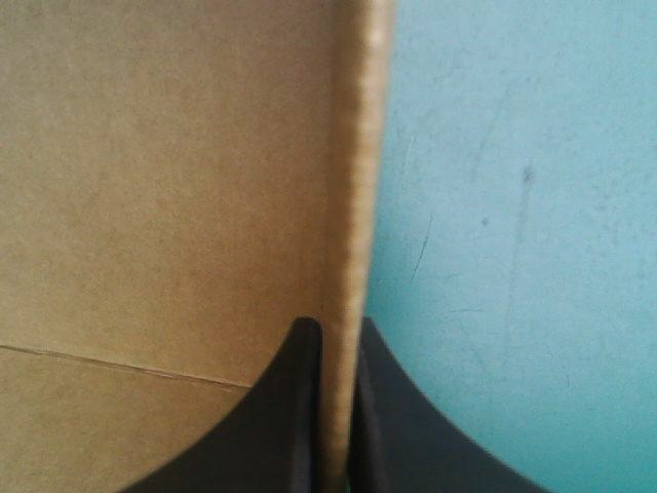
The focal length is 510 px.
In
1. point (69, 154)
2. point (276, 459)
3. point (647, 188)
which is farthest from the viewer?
point (647, 188)

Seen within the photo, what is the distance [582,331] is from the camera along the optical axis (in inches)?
11.68

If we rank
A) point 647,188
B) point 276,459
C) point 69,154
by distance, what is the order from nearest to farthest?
1. point 276,459
2. point 69,154
3. point 647,188

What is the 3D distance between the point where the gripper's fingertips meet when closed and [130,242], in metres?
0.096

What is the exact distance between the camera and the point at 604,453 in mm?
291

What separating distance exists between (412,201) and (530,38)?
123 mm

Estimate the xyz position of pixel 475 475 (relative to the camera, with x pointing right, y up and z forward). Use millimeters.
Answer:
(18, -31, 63)

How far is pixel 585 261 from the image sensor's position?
299 mm

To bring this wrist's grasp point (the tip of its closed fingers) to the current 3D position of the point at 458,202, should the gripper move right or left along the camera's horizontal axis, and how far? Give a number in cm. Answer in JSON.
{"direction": "right", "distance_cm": 7.8}

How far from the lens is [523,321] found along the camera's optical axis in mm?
300

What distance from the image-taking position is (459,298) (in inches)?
11.94

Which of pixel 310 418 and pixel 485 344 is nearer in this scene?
pixel 310 418

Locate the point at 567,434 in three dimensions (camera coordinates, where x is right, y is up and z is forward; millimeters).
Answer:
(138, -122, 293)

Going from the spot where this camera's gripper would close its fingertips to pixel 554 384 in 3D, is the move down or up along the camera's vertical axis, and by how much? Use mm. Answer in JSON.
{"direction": "down", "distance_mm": 62}

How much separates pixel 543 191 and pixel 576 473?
163 millimetres

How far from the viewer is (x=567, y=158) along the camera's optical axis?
30.4 cm

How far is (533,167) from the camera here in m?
0.305

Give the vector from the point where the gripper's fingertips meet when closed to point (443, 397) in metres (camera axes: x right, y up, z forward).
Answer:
(0.067, -0.071, 0.178)

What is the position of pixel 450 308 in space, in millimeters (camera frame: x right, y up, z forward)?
(73, -51, 303)

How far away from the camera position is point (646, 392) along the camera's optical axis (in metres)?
0.292

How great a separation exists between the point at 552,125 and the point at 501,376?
152 millimetres

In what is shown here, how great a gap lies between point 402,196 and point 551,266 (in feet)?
0.315

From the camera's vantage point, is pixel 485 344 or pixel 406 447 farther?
pixel 485 344

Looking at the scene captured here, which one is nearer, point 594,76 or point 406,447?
point 406,447

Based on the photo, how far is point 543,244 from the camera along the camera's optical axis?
30.2 cm

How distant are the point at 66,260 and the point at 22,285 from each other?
2.1 cm

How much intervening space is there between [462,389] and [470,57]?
20.1 centimetres
